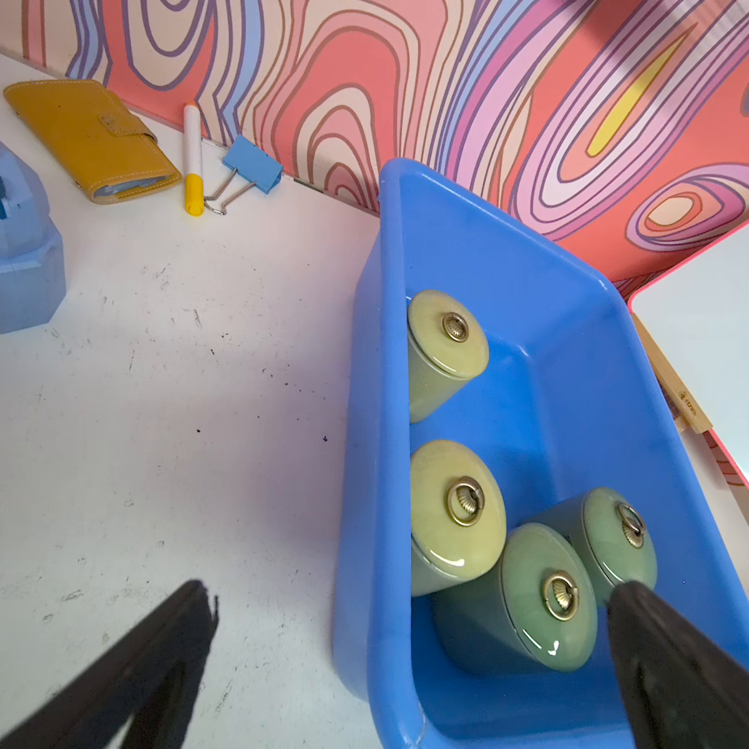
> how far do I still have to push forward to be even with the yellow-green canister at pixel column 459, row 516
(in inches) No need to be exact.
5 inches
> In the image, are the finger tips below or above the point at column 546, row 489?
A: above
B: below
B
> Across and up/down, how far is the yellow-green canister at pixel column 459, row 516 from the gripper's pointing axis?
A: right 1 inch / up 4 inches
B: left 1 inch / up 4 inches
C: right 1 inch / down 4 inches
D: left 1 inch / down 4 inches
C
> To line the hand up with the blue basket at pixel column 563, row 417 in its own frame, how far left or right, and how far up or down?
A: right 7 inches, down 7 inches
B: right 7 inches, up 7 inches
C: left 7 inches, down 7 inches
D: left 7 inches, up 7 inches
A
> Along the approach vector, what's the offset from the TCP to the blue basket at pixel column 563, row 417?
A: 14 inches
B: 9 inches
A
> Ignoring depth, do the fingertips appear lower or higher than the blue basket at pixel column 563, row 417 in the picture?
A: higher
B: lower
B
